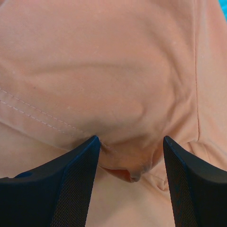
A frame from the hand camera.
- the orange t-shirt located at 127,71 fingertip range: 2in
